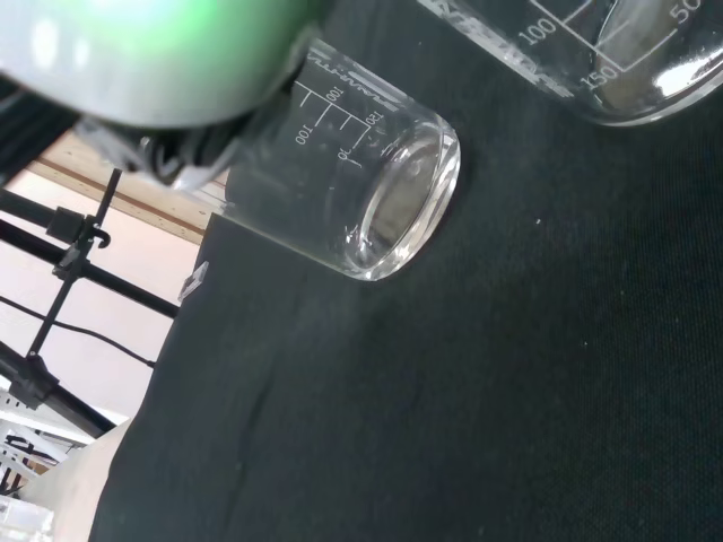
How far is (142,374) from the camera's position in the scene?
6.256 feet

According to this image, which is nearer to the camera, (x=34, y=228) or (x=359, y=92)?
(x=359, y=92)

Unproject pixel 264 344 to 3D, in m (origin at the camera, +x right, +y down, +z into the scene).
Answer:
(-0.044, 0.032, 0.307)

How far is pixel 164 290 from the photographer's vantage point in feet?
6.334

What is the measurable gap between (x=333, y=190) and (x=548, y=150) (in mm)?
87

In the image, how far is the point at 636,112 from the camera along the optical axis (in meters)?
0.146

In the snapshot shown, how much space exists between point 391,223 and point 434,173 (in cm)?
2.3

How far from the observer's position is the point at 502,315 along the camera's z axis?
0.541 ft

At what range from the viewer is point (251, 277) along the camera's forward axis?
37.6 cm

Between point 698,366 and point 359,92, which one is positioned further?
point 359,92

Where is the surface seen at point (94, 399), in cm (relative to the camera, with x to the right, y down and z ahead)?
(-73.6, 34.5, 189.7)

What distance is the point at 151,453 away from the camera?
392mm

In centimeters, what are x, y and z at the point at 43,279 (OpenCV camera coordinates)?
(-83.5, 1.7, 181.3)

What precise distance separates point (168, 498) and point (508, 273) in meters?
0.231

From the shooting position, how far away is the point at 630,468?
0.116m

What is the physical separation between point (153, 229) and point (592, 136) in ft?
6.225

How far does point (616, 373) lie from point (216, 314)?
12.17 inches

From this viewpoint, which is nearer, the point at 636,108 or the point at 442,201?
the point at 636,108

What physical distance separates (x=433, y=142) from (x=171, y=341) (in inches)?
12.18

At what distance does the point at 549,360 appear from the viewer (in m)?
0.144

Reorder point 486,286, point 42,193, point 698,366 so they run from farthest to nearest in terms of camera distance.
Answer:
1. point 42,193
2. point 486,286
3. point 698,366

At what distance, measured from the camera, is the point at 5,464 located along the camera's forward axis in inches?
118.45

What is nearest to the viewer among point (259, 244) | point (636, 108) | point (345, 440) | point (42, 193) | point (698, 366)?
point (698, 366)
